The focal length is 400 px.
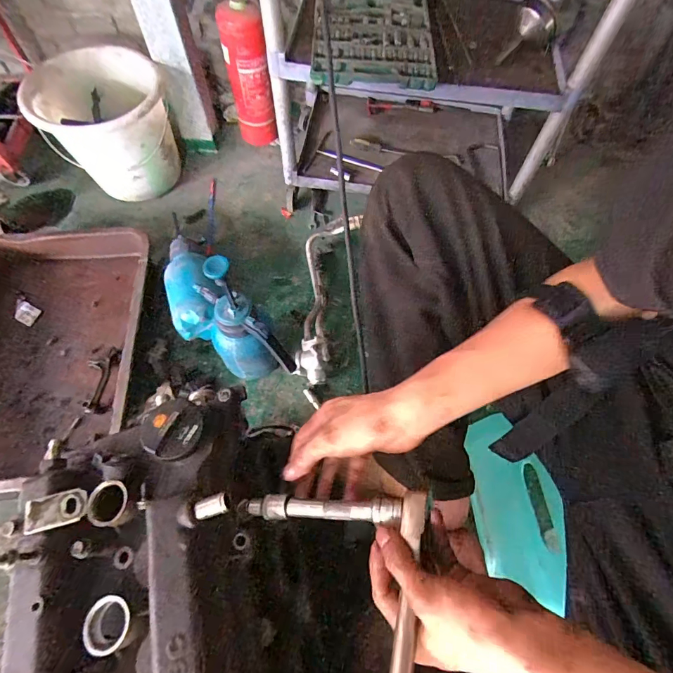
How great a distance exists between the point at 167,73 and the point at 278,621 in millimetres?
1305

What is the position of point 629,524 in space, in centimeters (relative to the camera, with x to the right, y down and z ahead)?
(25.2, 16.0, 34.5)

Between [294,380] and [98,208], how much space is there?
2.849 feet

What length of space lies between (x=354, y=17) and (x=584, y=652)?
1.25 m

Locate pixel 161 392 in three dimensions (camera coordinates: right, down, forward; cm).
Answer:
(-41.5, 12.8, 100.9)

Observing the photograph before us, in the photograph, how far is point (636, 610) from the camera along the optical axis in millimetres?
327

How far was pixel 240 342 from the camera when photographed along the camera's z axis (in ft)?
2.84

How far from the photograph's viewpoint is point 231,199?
1351 mm

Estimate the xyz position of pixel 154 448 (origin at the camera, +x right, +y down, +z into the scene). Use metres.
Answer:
(-0.155, 0.093, 0.366)

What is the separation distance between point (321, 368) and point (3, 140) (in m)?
1.18

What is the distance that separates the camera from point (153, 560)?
0.34m

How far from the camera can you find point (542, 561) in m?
0.60

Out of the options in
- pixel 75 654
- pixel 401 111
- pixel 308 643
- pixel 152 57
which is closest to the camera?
pixel 75 654

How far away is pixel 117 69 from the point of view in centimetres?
113.1

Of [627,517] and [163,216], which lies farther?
[163,216]

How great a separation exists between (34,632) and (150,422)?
0.527 ft

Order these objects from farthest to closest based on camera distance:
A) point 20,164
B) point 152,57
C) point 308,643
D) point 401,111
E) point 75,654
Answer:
1. point 401,111
2. point 20,164
3. point 152,57
4. point 308,643
5. point 75,654

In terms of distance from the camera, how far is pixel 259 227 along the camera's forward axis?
1.31 meters

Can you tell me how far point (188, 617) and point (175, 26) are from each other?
1.25 m

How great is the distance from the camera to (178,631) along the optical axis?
0.33 m

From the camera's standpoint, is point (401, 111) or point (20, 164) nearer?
point (20, 164)

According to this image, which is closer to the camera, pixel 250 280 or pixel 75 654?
pixel 75 654

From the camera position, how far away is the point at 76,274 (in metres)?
1.16
